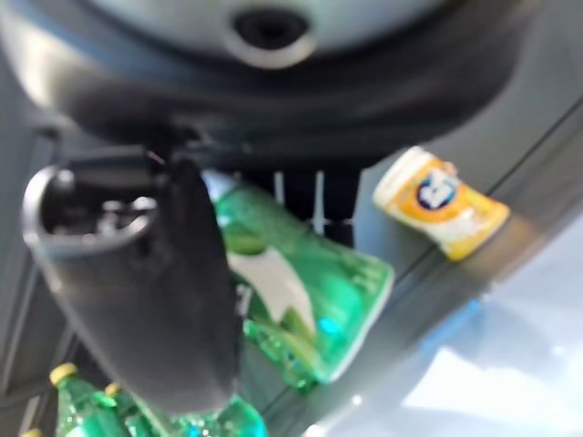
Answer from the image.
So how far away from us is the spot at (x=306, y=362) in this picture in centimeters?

8.4 centimetres

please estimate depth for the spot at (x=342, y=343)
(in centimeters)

8.1 centimetres

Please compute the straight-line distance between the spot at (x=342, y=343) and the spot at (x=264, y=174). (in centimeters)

6.4 centimetres

